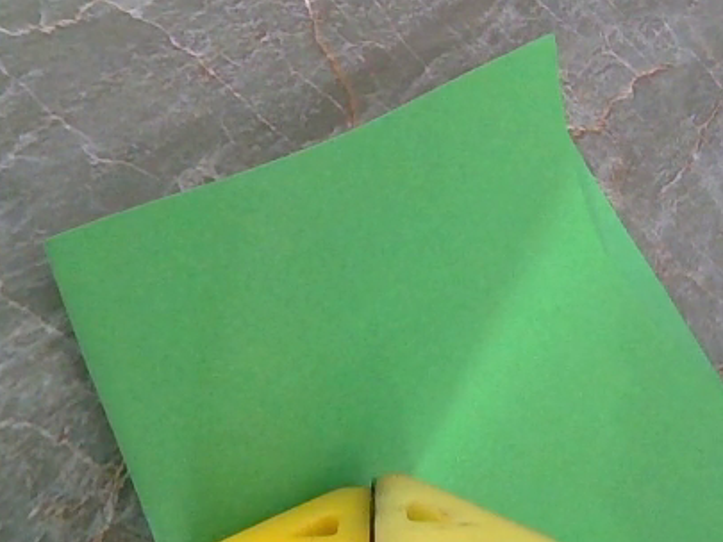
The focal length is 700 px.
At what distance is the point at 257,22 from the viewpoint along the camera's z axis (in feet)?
0.379

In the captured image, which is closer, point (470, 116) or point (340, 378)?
point (340, 378)

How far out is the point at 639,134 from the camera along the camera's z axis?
14.4 cm

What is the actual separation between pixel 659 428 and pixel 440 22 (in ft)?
0.271

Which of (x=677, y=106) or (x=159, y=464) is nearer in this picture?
(x=159, y=464)

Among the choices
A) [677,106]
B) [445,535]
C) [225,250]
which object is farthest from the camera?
[677,106]

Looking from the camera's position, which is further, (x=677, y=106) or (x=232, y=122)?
(x=677, y=106)

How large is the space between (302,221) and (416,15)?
5.3 cm

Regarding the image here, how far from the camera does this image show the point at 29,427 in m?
0.085

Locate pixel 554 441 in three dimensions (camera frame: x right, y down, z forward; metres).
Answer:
(0.030, 0.026, 0.108)

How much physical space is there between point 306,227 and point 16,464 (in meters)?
0.047

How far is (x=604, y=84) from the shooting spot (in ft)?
0.472

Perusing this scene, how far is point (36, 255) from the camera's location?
0.091 meters

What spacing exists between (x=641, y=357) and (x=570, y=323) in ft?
0.051

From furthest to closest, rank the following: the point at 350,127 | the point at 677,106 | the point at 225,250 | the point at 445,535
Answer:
the point at 677,106 > the point at 350,127 > the point at 225,250 > the point at 445,535

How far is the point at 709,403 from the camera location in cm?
12.1

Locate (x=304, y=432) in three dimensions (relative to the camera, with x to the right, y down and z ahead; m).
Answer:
(-0.008, 0.021, 0.094)

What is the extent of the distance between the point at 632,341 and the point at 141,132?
86 millimetres

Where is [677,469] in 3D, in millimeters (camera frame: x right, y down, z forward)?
(52, 33, 115)

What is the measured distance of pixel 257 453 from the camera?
91 millimetres

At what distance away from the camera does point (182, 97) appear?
0.106 meters

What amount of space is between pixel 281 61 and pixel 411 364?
0.176ft

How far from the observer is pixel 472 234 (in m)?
0.111
